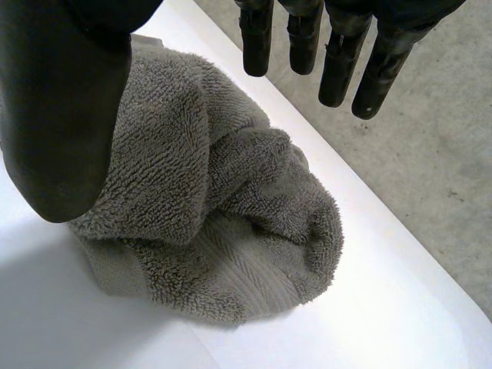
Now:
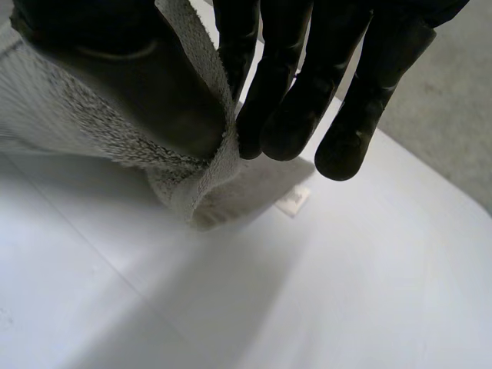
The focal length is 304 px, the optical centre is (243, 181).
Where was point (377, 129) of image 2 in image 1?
[397, 220]
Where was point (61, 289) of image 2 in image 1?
out of view
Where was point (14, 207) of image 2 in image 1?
[151, 326]
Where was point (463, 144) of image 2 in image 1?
[474, 250]
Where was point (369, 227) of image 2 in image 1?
[426, 343]
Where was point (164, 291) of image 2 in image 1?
out of view
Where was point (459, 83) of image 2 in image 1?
[480, 196]
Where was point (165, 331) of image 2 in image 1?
out of view
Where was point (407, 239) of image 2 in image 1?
[454, 357]
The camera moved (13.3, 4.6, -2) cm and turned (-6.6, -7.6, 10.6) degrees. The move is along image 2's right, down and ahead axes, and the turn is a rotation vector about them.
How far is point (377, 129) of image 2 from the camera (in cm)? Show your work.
Match in image 1: (397, 220)
Lens distortion: small
Corrected for the turn = (397, 220) rotated by (6.6, 7.6, -10.6) degrees = (453, 152)
Disparity in x = 453 - 377 = 76 px
Pixels from centre = 453 - 243 = 210 px
Depth = (focal length * move right - pixels from centre * move ahead) / disparity = (304 * 13.3 - 210 * (-2)) / 76 = (4043.2 - (-420)) / 76 = 4463.2 / 76 = 58.7 cm
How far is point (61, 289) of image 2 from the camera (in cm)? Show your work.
Match in image 1: out of view, so can't triangulate
Depth by eye ≈ 17.2 cm
